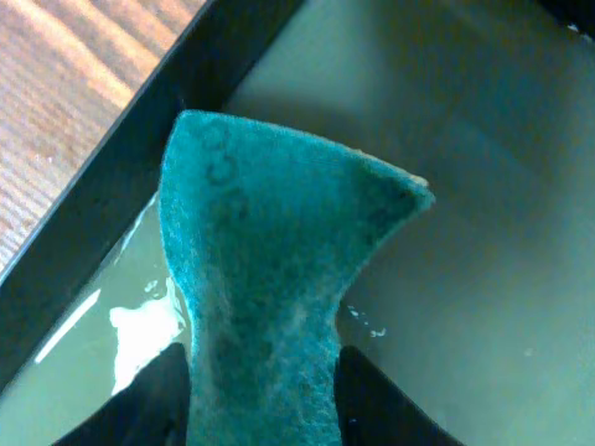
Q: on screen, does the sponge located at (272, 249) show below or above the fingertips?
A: Above.
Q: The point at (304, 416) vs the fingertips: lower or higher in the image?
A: Lower.
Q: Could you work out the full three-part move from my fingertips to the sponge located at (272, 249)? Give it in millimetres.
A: Right by 3 mm, up by 27 mm, forward by 9 mm.
